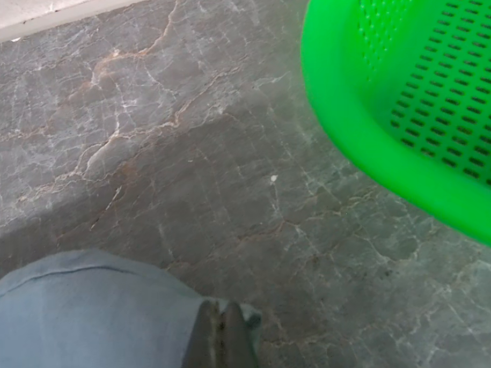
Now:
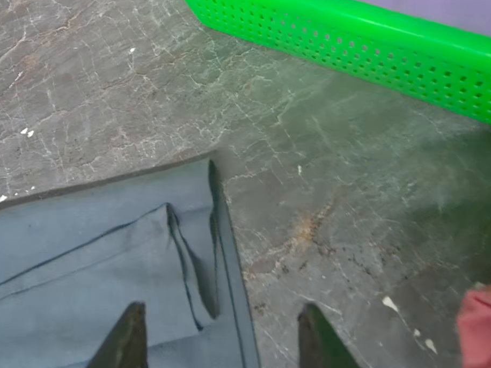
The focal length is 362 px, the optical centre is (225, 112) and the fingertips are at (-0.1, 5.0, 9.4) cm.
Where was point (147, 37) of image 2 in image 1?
[293, 160]
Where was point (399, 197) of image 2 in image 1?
out of view
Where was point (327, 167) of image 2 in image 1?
out of view
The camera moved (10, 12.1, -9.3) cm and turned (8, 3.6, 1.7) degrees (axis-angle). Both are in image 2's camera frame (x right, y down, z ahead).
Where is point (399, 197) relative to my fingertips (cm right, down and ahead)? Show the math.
Same point in image 1: out of view, so can't triangulate
Depth by eye ≈ 22.0 cm
Right of the camera ≈ 10.6 cm
Down from the camera ≈ 4.9 cm
Offset = (right, down, depth) − fingertips = (10.6, 4.9, 22.0) − (-0.1, 5.0, 9.4) = (10.7, -0.1, 12.6) cm
Between the fingers? no
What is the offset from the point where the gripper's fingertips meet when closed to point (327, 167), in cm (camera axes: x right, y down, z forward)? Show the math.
Same point in image 1: out of view, so can't triangulate
Depth by eye ≈ 23.7 cm
Right of the camera ≈ 6.7 cm
Down from the camera ≈ 3.4 cm
Offset = (right, down, depth) − fingertips = (6.7, 3.4, 23.7) − (-0.1, 5.0, 9.4) = (6.8, -1.6, 14.3) cm
Between the fingers? no
